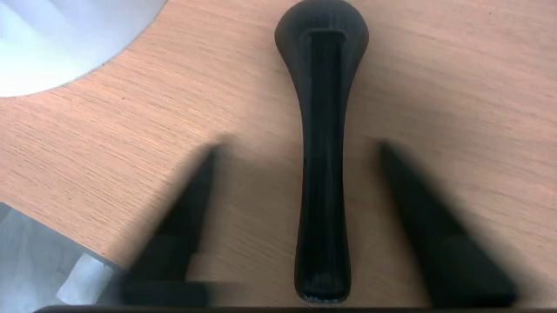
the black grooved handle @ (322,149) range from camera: 11.2 cm
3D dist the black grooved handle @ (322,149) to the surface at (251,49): 7.9 cm
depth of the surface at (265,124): 14.9 cm
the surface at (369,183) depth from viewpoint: 14.1 cm
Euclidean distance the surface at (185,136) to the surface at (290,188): 6.4 cm
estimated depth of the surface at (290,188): 14.1 cm
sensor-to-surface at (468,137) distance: 14.0 cm
